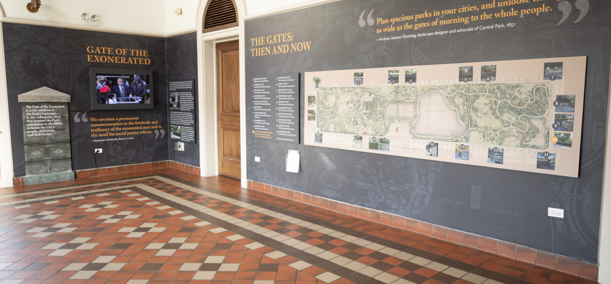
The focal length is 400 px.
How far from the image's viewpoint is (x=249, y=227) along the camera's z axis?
4504 mm

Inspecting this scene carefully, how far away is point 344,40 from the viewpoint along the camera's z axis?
4.86 metres

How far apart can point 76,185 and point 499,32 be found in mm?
6538

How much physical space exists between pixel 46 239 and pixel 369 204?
11.4 feet

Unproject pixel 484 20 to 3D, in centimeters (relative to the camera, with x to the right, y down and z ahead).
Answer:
(164, -112, 365)

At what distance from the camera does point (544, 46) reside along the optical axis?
332 cm

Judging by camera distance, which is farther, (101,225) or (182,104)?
(182,104)

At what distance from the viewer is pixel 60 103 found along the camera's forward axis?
22.5 feet

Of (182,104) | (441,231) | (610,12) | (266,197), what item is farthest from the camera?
(182,104)

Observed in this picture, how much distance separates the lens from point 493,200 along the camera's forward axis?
12.2 ft

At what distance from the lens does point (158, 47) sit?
805cm

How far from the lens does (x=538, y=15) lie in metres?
3.34

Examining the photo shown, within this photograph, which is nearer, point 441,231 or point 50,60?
point 441,231

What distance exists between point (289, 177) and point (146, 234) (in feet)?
7.02

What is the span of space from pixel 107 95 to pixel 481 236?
262 inches

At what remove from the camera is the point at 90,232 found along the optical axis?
4354mm

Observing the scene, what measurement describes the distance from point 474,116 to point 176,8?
6125 mm

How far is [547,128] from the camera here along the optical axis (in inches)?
132

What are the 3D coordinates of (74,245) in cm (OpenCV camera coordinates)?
(-228, 101, 397)

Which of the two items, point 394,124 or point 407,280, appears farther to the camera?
point 394,124

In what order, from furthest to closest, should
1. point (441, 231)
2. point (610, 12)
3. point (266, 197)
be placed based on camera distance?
point (266, 197) → point (441, 231) → point (610, 12)

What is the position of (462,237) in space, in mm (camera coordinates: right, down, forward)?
(1563, 948, 3942)

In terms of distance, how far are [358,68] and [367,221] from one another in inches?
71.8
